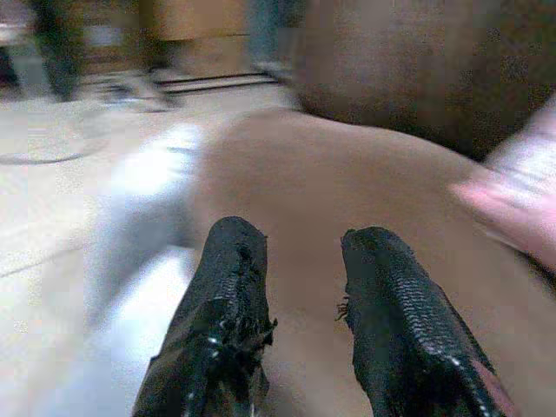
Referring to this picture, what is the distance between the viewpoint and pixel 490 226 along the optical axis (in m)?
0.414

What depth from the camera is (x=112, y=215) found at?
503 mm

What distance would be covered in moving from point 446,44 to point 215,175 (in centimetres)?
47.5

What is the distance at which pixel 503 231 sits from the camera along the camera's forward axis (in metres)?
0.409

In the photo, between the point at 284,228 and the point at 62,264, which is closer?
the point at 284,228

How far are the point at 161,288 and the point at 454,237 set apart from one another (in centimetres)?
33.8

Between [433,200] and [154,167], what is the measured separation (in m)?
0.382

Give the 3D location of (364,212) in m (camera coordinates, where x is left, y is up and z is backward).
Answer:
(-0.097, -0.008, -0.401)

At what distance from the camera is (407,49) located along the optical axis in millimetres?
641

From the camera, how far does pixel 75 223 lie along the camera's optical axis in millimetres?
952

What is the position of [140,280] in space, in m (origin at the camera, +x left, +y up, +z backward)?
(0.172, -0.093, -0.434)

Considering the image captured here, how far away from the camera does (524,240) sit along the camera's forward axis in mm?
382

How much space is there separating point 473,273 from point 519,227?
0.298ft

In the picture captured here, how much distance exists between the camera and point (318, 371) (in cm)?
27.7

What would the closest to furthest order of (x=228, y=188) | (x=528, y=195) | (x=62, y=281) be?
1. (x=528, y=195)
2. (x=228, y=188)
3. (x=62, y=281)

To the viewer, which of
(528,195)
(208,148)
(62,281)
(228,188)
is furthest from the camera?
(62,281)

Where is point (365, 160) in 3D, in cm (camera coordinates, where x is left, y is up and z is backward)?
(-12.1, 6.3, -49.8)

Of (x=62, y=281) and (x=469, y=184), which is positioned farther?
(x=62, y=281)

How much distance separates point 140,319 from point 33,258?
0.660 meters

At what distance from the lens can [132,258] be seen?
50.4 cm

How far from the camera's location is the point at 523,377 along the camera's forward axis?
10.76 inches

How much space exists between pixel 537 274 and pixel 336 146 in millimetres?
292

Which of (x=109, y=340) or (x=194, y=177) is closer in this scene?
(x=109, y=340)
